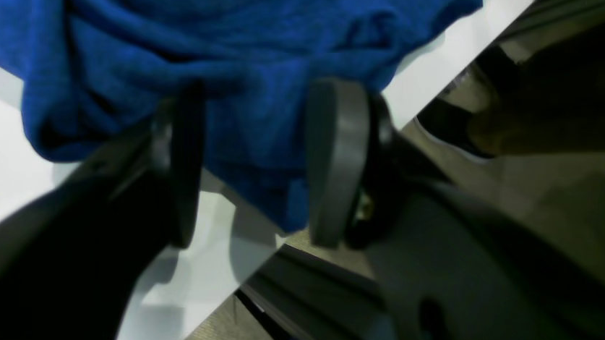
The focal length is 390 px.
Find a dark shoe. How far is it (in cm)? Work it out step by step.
Pixel: (441, 118)
Edges: (450, 146), (468, 111)
Size in the image = √((468 − 450)² + (146 − 111)²) = 39 px
Real size ≈ 11.4 cm
Distance from the camera = focal length × real size ÷ size in the image = 390 × 11.4 ÷ 39 = 114.0 cm
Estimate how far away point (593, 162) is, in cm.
145.4
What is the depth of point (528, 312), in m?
0.050
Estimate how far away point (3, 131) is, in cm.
14.4
